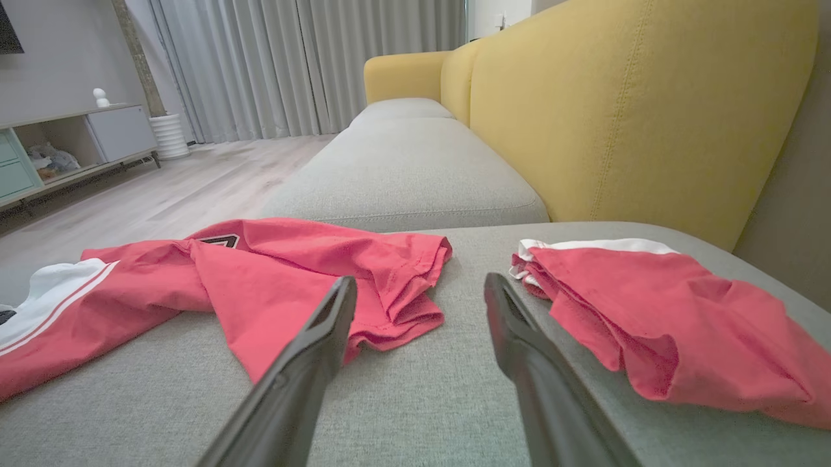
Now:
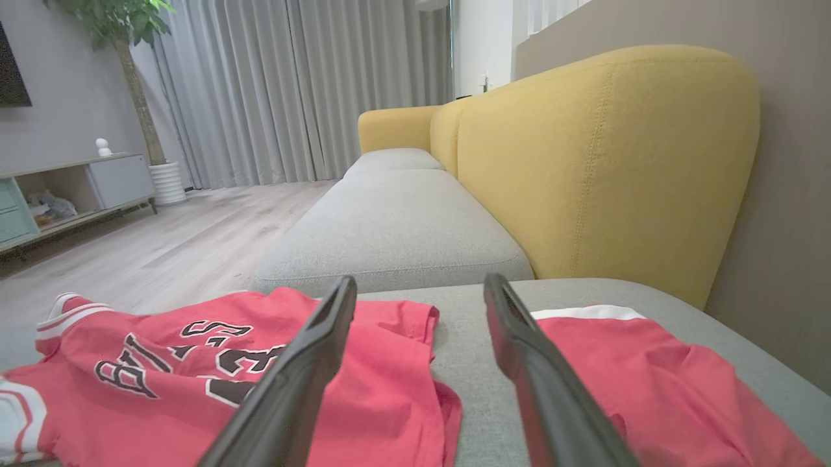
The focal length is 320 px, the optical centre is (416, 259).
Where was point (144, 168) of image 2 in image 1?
[144, 120]
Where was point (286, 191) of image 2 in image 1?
[290, 145]
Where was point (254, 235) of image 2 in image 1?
[259, 188]
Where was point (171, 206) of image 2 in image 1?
[174, 160]
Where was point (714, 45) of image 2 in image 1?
out of view
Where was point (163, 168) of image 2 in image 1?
[164, 121]
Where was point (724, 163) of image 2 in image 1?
[769, 97]
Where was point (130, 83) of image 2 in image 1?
[124, 29]
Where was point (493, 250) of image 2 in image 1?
[508, 195]
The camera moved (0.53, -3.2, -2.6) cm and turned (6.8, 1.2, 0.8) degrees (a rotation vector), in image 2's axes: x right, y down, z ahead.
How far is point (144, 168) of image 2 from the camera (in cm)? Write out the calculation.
In image 1: (144, 120)
Lens distortion: too large to triangulate
Estimated depth ≈ 242.0 cm
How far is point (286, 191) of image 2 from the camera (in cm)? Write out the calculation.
In image 1: (290, 145)
Lens distortion: small
With the camera's turn undone = (290, 145) rotated by (-6.8, -1.2, -0.8) degrees = (285, 187)
Disparity in y = 187 − 191 = -4 px, too small to triangulate
Estimated depth ≈ 307.8 cm
